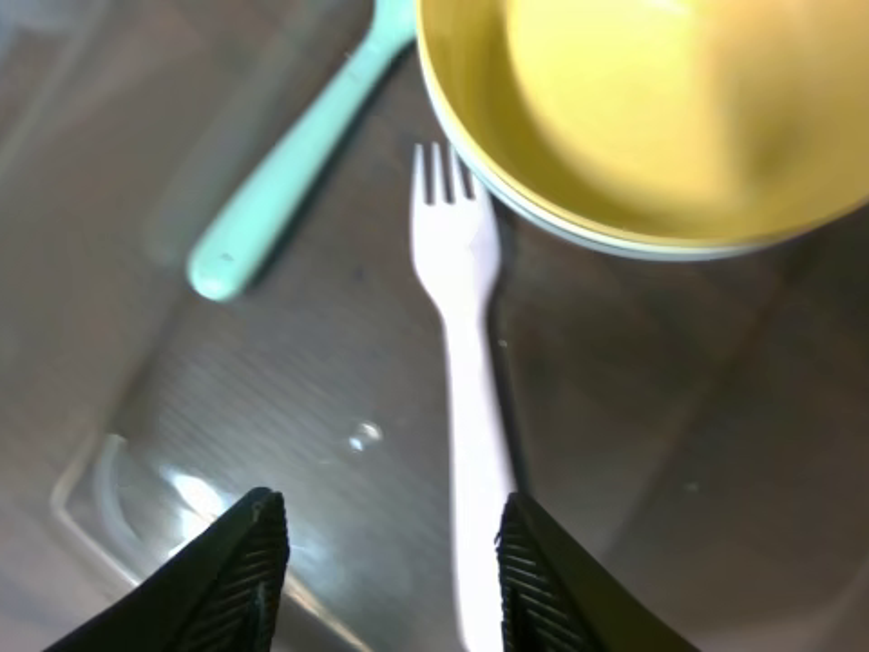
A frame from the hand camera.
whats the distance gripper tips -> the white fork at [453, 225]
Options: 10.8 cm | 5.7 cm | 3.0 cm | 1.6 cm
10.8 cm
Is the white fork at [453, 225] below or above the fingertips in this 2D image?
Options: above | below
above
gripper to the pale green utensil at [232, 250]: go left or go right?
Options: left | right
left
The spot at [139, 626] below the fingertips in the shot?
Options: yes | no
yes
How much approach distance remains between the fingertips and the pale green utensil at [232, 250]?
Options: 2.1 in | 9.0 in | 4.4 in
4.4 in
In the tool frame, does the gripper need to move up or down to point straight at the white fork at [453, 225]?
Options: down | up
up
